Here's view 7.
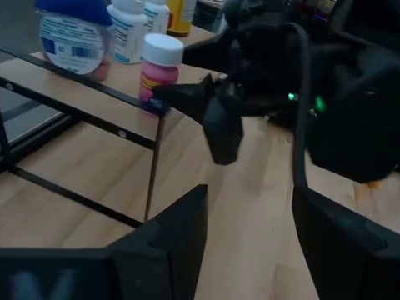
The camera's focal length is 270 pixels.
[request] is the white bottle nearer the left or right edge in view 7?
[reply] Left
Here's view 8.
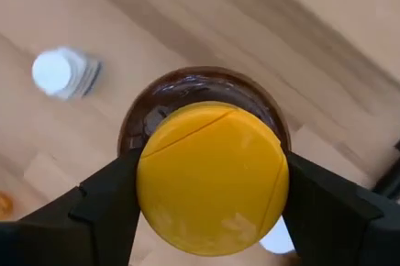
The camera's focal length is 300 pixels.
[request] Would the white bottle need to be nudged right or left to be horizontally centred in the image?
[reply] Right
